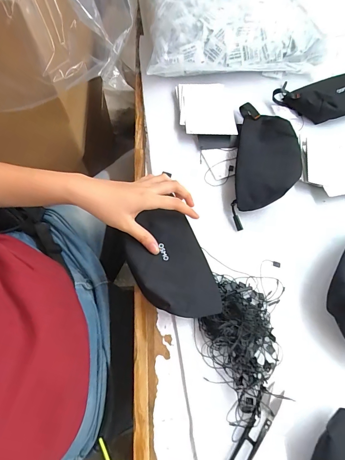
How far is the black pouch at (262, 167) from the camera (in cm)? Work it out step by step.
Endpoints: (249, 103), (238, 231)
Actual size ≈ 20.9 cm
Size in pixels = sqrt((249 - 238)^2 + (231 - 103)^2) = 128 px
Focal length ≈ 280 px
Depth = focal length * actual size / size in pixels = 280 * 20.9 / 128 = 45.7 cm
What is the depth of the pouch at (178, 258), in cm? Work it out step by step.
Endpoints: (143, 211), (195, 319)
Actual size ≈ 16.0 cm
Size in pixels = sqrt((195 - 143)^2 + (319 - 211)^2) = 120 px
Depth = focal length * actual size / size in pixels = 280 * 16.0 / 120 = 37.3 cm
